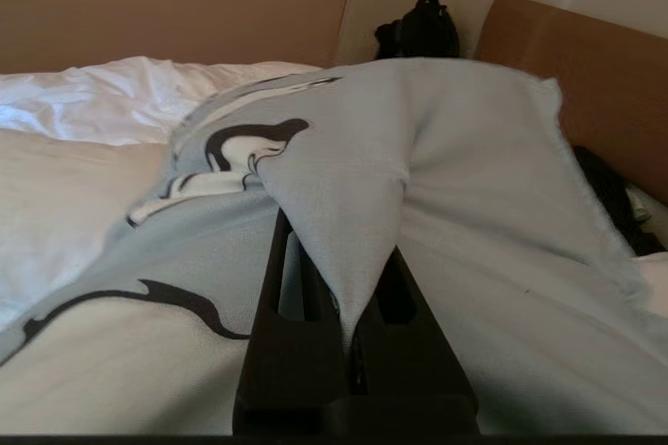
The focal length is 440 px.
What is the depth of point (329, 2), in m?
2.063
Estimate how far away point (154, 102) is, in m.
1.186
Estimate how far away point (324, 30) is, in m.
2.141
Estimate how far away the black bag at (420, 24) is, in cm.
168.4
